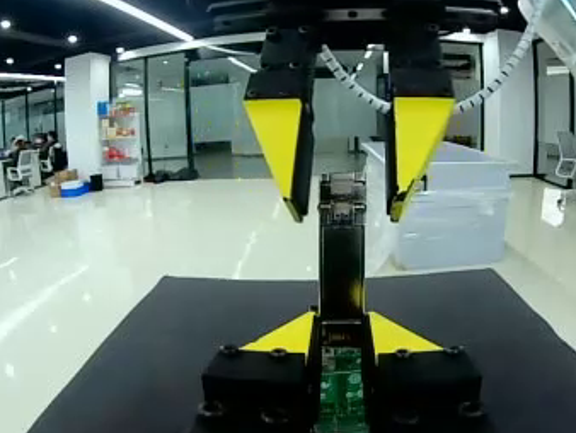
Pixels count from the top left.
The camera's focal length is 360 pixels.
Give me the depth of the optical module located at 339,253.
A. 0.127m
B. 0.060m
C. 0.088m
A
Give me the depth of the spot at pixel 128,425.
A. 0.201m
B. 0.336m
B
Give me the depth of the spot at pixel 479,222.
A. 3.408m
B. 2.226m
B
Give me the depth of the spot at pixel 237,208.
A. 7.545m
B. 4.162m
B
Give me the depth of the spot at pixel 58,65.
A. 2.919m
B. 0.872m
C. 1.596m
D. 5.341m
D
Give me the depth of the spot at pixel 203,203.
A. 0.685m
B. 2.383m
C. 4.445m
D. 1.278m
C
